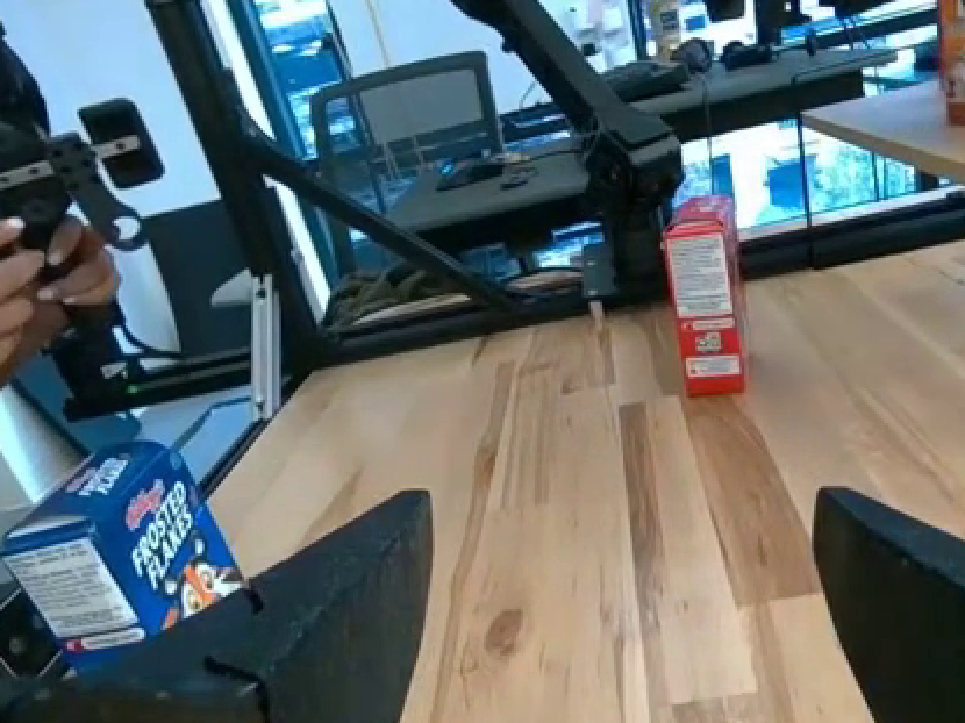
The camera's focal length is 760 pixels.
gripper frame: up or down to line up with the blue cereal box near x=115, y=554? down
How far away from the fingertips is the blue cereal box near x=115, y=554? roughly 0.268 m
